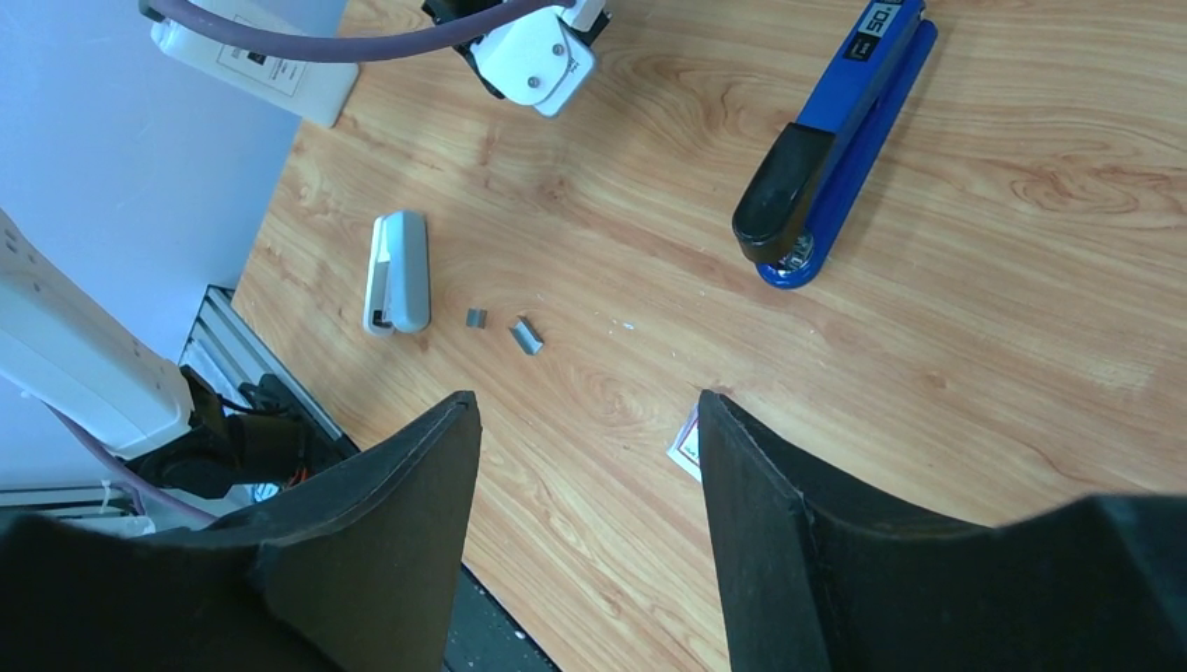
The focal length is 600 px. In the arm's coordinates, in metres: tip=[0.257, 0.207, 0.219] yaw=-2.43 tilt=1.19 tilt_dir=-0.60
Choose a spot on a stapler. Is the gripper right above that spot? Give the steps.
Stapler: pixel (809, 178)
Going straight down, the gripper lands at: (799, 440)
Gap right in the image ≈ 0.032 m
Gap up in the image ≈ 0.117 m
Image right, in the arm's axes = (cos(yaw), sin(yaw)) = (cos(-2.43), sin(-2.43)) = (-0.757, -0.653)
Image up, in the arm's axes = (-sin(yaw), cos(yaw)) = (0.653, -0.757)
Move = gap right * image right + gap up * image up = 0.032 * (-0.757, -0.653) + 0.117 * (0.653, -0.757) = (0.052, -0.109) m
Goal = tip + move = (0.257, 0.207) + (0.052, -0.109) = (0.309, 0.098) m
Length of the move = sqrt(0.052^2 + (-0.109)^2) = 0.121 m
Lined up (within 0.02 m)? 0.121 >= 0.02, so no
